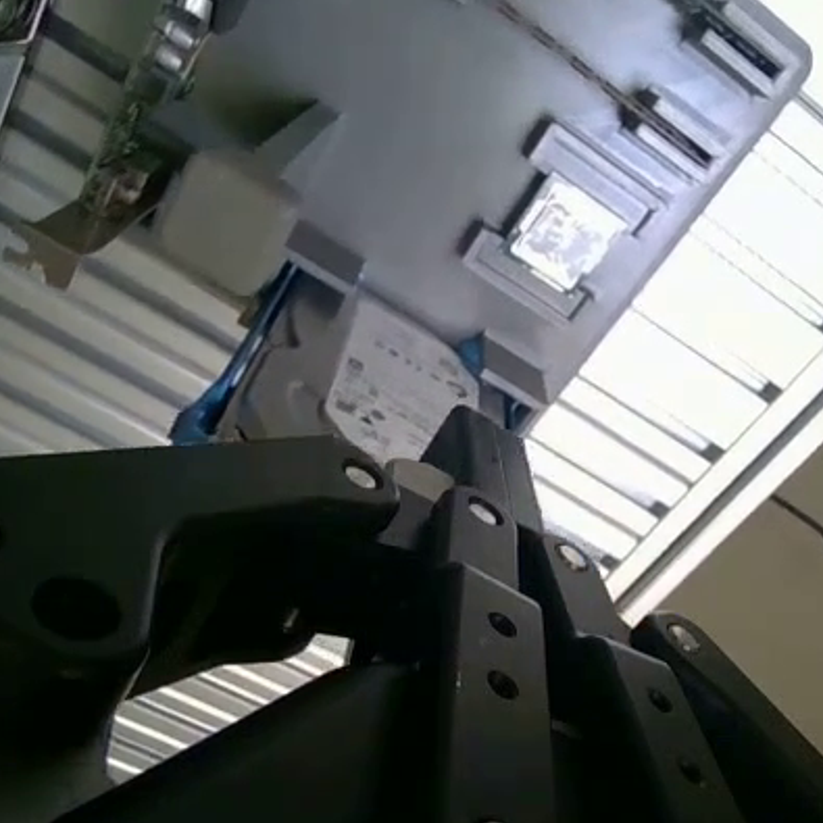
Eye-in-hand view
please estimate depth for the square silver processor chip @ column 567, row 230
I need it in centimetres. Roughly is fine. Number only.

33

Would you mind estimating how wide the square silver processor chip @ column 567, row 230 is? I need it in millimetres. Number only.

36

